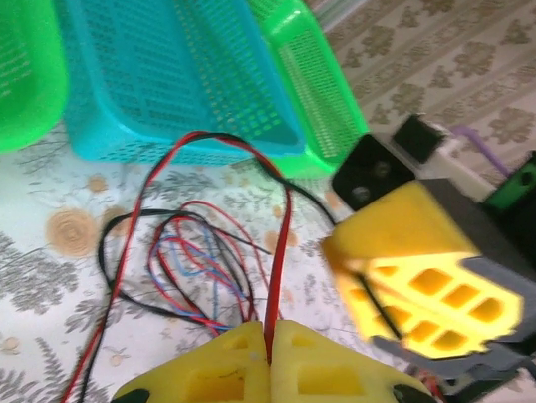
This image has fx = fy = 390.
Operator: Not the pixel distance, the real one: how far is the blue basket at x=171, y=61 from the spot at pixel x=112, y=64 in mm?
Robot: 99 mm
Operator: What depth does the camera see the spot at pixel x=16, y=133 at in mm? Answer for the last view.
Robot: 203 mm
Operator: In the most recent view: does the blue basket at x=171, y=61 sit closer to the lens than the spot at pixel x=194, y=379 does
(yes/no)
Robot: No
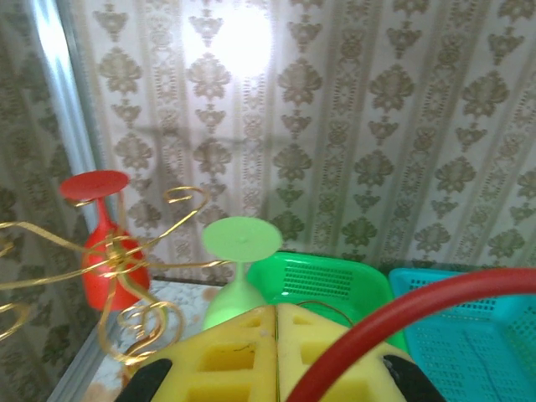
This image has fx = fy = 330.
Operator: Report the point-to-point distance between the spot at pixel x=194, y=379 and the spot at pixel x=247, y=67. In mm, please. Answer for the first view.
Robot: 456 mm
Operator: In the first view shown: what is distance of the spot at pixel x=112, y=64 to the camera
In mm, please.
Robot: 414 mm
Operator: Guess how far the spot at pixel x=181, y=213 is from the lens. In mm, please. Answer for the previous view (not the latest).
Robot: 385 mm
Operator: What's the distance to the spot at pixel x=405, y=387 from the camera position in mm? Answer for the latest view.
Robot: 55 mm
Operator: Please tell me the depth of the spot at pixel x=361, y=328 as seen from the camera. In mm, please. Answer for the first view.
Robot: 128 mm
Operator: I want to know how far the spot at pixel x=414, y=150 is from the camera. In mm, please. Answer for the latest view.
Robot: 544 mm
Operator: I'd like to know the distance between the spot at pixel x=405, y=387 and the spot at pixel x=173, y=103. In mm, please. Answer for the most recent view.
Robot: 546 mm
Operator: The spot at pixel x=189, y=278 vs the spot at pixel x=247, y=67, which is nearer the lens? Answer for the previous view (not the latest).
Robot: The spot at pixel x=189, y=278
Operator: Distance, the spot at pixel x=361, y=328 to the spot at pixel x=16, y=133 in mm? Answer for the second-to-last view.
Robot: 197 mm
